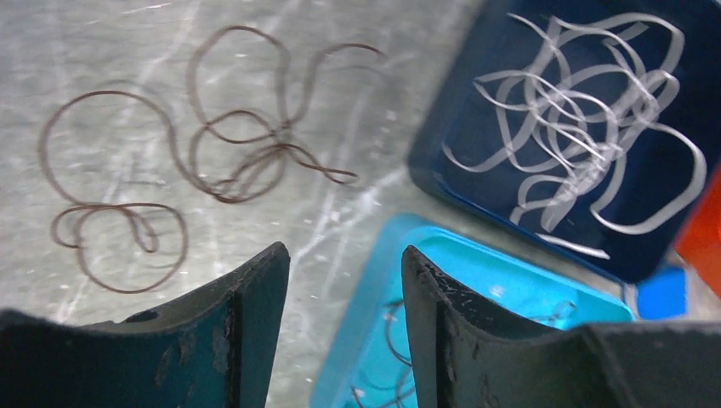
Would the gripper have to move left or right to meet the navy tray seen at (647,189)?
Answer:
Right.
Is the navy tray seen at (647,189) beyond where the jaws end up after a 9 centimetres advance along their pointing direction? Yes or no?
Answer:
Yes.
